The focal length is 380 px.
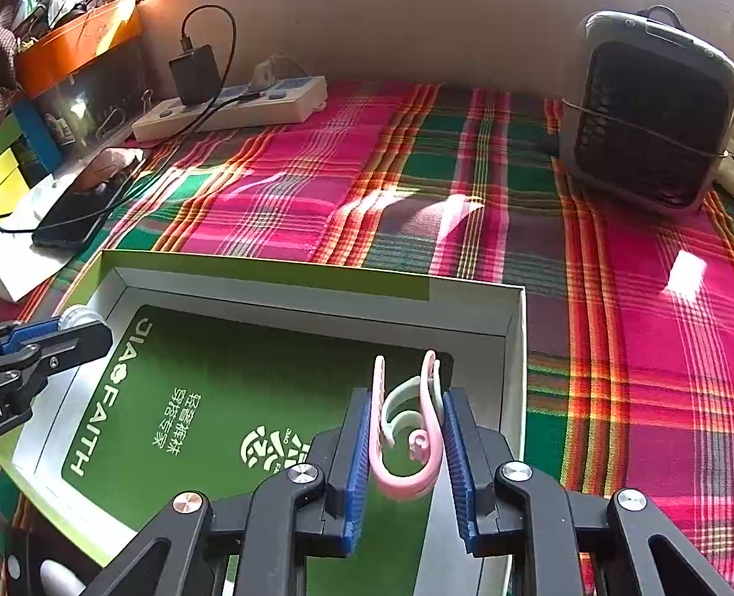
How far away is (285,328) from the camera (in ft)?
0.609

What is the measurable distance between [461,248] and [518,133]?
0.545 feet

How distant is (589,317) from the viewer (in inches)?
6.68

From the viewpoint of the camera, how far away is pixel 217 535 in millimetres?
65

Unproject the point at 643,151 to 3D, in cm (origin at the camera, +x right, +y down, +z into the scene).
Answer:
(17.4, -9.6, 18.4)

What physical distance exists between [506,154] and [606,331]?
17.2cm

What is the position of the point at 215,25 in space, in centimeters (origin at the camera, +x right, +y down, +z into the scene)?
(-22.3, -38.1, 40.3)

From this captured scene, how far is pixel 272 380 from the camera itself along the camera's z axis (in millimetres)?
168

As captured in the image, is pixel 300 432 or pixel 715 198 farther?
pixel 715 198

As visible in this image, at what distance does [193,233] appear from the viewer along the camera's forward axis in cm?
25.0

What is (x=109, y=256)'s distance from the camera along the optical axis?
20.2 centimetres

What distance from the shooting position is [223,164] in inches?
12.11

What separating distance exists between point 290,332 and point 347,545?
127 mm

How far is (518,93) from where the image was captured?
353 millimetres

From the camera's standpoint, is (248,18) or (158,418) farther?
(248,18)

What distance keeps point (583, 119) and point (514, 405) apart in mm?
192

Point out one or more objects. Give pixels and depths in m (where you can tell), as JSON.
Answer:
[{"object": "shallow open box", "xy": [308, 276], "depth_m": 0.167}, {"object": "pale green hook", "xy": [407, 394], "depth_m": 0.127}, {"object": "grey heater", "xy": [651, 116], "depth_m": 0.165}, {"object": "orange box", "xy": [78, 44]}, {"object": "pink curved clip", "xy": [410, 483], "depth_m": 0.099}]

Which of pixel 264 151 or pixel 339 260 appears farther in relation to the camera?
pixel 264 151
